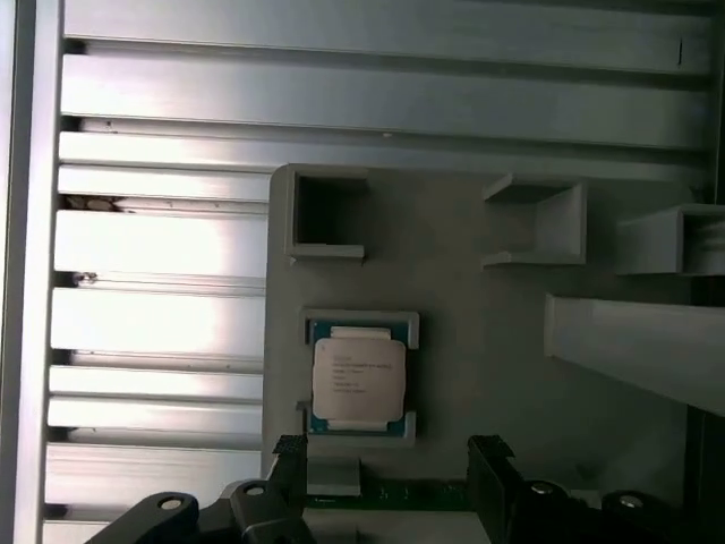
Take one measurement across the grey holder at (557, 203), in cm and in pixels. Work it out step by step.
Real size ≈ 3.6 cm
Edge pixels: (534, 179), (534, 263)
Size in pixels = 263 − 179 = 84 px
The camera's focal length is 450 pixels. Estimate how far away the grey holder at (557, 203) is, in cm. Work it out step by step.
Depth = focal length × real size / size in pixels = 450 × 3.6 / 84 = 19.3 cm
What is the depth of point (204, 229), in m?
0.228
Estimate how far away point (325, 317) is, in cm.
21.1
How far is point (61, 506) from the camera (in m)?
0.228
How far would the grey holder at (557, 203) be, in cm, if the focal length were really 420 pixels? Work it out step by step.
Depth = focal length × real size / size in pixels = 420 × 3.6 / 84 = 18.0 cm
